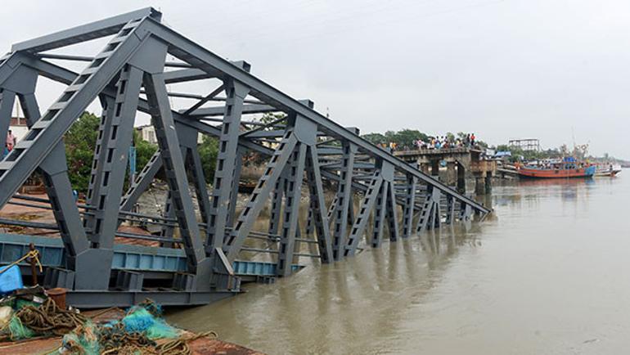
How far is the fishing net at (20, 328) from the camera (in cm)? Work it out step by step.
Edge pixels: (11, 317), (32, 337)
Actual size ≈ 30.1 cm
Size in the image = √((32 − 11)² + (337 − 317)²) = 29 px
Focal length ≈ 470 px
Depth = focal length × actual size / size in the image = 470 × 30.1 / 29 = 487.8 cm
